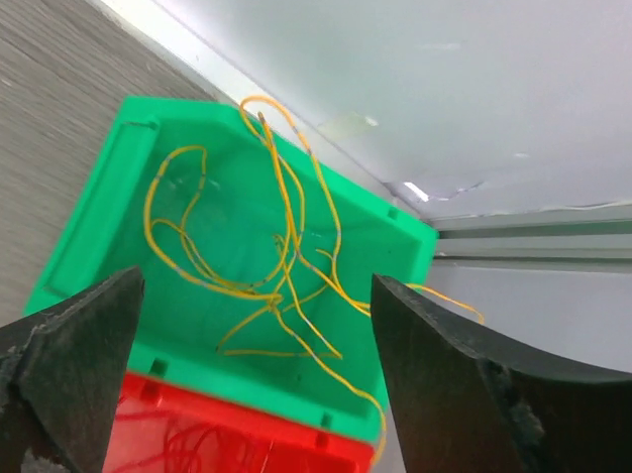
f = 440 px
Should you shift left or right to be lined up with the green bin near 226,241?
Going by the photo, left.
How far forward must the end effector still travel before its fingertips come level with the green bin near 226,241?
About 8.7 centimeters along the axis.
